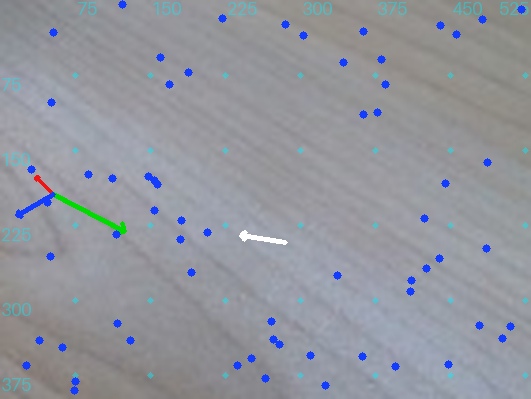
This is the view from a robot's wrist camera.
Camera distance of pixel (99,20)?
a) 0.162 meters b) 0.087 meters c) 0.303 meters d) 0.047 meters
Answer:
a
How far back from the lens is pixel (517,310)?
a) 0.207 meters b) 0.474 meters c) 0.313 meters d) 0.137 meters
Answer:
d
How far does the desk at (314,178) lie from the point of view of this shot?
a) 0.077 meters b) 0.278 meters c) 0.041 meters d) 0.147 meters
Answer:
d
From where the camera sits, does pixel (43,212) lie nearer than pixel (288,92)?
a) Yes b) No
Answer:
a
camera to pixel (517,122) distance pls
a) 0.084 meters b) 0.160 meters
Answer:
b
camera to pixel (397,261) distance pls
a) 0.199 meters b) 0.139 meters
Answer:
b
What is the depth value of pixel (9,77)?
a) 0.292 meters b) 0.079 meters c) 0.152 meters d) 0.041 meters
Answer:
c
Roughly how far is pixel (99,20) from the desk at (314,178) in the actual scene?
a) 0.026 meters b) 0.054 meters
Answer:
b
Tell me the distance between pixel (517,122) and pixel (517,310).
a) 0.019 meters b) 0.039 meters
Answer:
b
